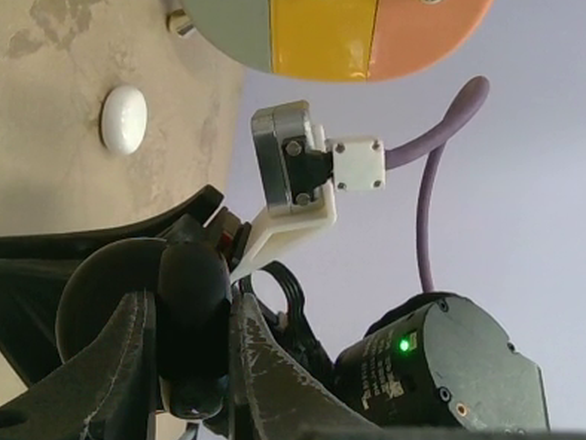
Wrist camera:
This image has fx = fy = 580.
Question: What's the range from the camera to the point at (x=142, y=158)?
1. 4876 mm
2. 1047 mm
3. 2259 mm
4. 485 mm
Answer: 4. 485 mm

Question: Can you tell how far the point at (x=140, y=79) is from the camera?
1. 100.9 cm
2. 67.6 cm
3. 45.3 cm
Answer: 3. 45.3 cm

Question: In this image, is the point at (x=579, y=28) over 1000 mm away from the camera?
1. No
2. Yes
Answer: 1. No

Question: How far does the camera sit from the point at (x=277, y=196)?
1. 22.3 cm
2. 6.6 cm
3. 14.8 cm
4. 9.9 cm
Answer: 1. 22.3 cm

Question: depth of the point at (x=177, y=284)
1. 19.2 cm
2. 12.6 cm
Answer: 2. 12.6 cm

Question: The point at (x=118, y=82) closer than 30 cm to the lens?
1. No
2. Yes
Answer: 1. No

